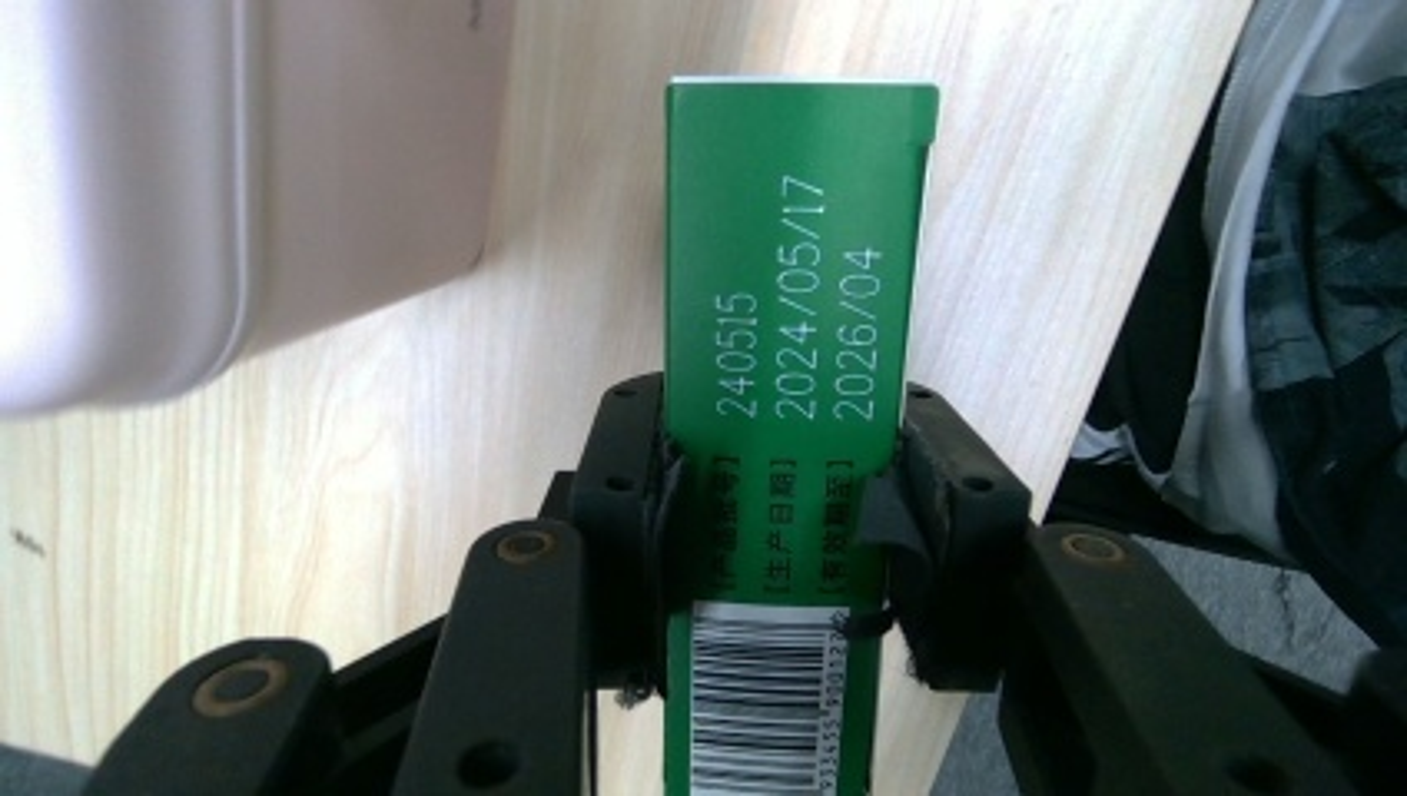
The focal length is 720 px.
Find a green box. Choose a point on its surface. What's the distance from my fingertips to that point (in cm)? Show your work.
Where the fingertips would meet: at (764, 446), depth ≈ 11.4 cm
Green box: at (798, 157), depth ≈ 8.1 cm
Forward = object depth - fingertip depth = 8.1 - 11.4 = -3.3 cm
Right of the fingertips ≈ 0.1 cm
Down from the fingertips ≈ -3.4 cm
Total distance = sqrt(forward^2 + right^2 + down^2) = sqrt((-3.3)^2 + 0.1^2 + (-3.4)^2) = 4.7 cm
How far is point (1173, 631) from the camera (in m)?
0.061
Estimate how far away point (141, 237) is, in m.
0.100
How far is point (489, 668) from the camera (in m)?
0.056
